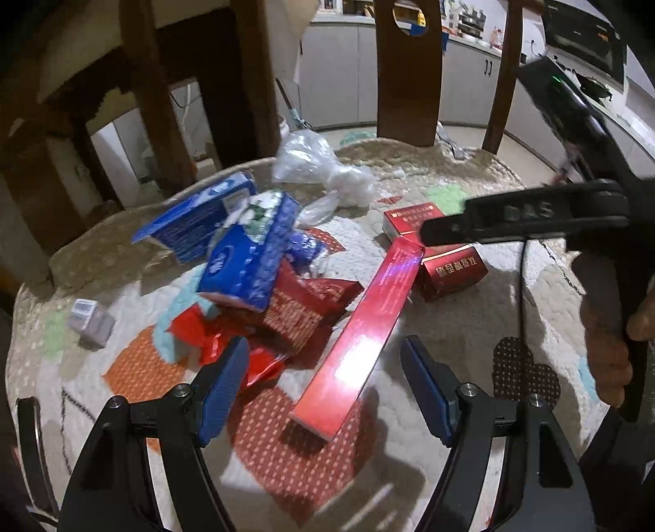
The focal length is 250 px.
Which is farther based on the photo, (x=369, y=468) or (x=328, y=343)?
(x=328, y=343)

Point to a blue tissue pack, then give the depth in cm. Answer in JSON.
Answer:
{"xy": [250, 262], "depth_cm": 13.1}

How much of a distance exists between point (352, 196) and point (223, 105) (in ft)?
0.541

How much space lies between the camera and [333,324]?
6.38 inches

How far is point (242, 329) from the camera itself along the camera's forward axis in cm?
15.5

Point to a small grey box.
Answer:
(90, 321)

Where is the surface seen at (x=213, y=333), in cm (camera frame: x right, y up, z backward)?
(-7.5, -4.1, -15.2)

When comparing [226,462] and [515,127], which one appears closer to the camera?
[226,462]

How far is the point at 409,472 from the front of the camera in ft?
0.363

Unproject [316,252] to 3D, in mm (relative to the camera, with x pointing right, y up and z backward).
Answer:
(-7, 14, -182)

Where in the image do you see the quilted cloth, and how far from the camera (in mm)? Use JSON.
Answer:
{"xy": [471, 336], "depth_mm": 167}

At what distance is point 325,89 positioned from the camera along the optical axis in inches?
46.63

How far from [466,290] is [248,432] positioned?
0.199 metres

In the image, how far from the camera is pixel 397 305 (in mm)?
137

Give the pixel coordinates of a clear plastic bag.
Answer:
(319, 168)

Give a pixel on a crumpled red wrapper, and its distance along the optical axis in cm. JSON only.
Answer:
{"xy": [295, 315], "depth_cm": 14.3}

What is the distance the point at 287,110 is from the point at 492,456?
3.318 feet

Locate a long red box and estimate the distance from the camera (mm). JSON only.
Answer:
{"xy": [362, 340], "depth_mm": 124}

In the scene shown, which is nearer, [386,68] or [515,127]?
[386,68]

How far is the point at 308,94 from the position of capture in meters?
1.187

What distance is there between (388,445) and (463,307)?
4.78 inches

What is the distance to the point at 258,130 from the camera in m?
0.213

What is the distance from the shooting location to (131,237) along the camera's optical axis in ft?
0.703
